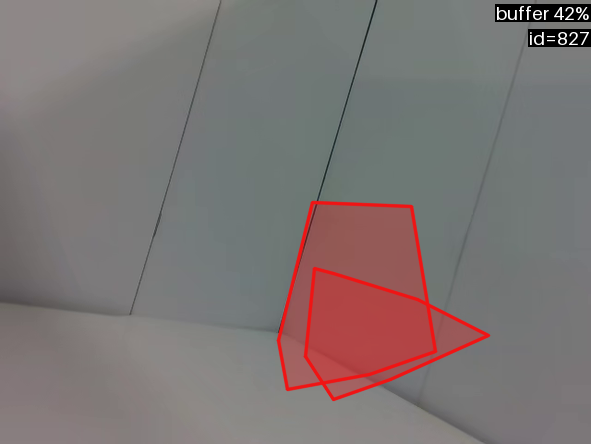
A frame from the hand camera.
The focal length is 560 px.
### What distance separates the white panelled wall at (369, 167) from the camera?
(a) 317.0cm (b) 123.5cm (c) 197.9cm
b

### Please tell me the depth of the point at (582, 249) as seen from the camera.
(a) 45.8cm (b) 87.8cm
b

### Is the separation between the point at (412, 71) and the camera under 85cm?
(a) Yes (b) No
b

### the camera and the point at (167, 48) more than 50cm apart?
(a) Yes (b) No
a

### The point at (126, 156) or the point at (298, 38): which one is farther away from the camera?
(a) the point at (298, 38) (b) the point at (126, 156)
a

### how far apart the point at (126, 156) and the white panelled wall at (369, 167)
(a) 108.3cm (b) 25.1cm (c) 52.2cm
c

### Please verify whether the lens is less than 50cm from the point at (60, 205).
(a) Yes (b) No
b

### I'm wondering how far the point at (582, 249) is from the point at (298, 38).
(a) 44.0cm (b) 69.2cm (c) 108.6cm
b

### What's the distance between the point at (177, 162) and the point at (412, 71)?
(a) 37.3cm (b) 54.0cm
b

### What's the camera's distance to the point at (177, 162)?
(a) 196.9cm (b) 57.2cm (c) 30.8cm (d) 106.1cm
d

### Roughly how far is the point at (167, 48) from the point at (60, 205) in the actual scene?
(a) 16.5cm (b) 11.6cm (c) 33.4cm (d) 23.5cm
c

